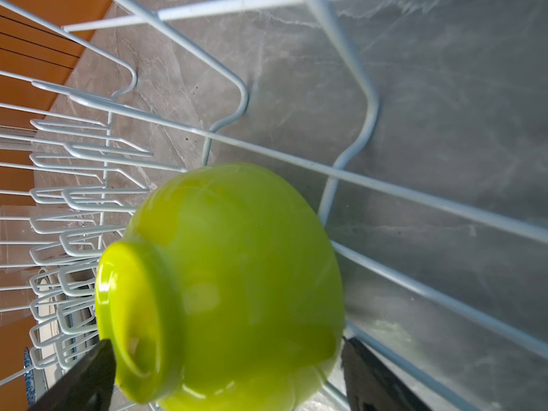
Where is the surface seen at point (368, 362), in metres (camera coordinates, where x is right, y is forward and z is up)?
(0.027, 0.085, -0.043)

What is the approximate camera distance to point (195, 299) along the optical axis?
7.7 centimetres

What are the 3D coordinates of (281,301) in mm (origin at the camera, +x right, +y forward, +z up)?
(1, 85, -28)

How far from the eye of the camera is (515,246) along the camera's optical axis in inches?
3.97

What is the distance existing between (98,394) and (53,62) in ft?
1.689

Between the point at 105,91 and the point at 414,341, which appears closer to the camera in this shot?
the point at 414,341

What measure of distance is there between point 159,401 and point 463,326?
111mm

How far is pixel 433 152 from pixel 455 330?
0.202ft

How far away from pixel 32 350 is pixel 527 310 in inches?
20.07

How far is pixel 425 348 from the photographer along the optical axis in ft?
0.383

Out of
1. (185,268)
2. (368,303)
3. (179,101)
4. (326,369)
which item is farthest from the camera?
(179,101)

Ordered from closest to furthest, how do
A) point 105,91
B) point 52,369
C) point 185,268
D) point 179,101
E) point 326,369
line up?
point 185,268 → point 326,369 → point 179,101 → point 105,91 → point 52,369

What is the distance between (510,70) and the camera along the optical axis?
3.94 inches

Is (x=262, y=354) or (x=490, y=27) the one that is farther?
(x=490, y=27)

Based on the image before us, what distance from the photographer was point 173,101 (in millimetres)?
206

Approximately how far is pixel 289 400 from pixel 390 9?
14.5 cm

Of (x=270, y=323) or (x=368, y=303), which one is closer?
(x=270, y=323)

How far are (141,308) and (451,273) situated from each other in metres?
0.110

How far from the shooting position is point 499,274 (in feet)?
0.339

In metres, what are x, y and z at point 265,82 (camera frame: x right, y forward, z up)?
(-0.006, 0.154, 0.067)

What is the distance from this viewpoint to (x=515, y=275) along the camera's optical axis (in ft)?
0.332

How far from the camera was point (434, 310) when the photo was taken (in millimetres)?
114

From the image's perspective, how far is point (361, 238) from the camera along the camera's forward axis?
0.420 ft
